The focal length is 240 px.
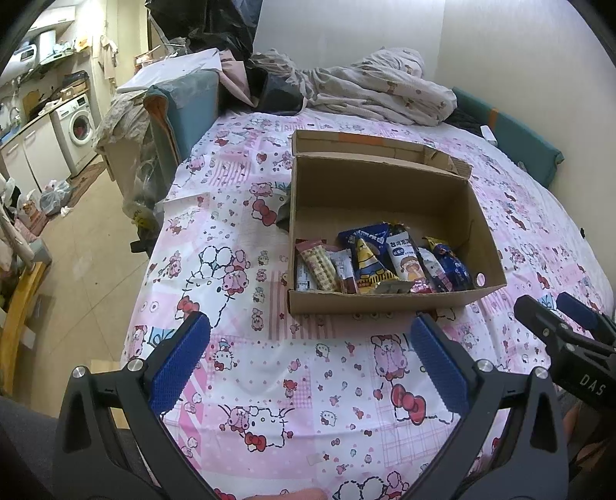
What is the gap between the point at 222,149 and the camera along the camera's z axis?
1.795 feet

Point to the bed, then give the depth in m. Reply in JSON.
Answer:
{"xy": [269, 384], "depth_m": 0.225}

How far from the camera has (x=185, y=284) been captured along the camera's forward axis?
0.999 feet

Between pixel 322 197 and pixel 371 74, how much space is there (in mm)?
894

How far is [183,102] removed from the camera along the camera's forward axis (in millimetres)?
412

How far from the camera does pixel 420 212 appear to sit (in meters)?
0.385

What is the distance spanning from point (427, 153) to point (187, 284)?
521 mm

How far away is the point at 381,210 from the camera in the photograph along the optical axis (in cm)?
38.6

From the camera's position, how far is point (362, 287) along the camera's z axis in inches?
11.58

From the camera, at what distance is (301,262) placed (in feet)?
1.037

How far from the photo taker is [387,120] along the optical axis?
0.893m

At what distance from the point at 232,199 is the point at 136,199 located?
404mm

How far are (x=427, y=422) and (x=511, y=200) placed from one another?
696 millimetres

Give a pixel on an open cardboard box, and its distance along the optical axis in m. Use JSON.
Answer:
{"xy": [385, 300], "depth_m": 0.229}

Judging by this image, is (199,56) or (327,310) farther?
(199,56)

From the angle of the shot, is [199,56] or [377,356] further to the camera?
[199,56]

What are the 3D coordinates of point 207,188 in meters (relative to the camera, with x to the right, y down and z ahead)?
(-0.210, -0.120, 0.446)

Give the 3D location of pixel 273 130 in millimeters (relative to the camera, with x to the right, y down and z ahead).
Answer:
(-112, -364, 678)

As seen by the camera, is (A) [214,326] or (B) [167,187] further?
(B) [167,187]
